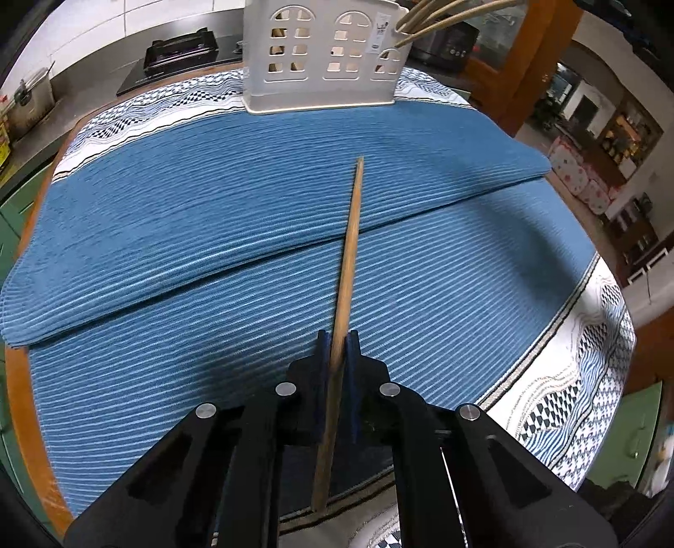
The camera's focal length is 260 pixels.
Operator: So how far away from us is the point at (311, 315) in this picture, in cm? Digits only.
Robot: 14.2
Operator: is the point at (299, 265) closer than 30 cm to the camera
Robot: Yes.
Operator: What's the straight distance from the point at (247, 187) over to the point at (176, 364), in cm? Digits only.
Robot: 12.5
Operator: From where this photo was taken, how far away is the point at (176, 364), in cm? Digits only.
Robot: 11.3
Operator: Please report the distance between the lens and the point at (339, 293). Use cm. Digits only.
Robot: 14.8
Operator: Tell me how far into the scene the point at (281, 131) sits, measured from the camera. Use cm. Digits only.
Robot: 21.1
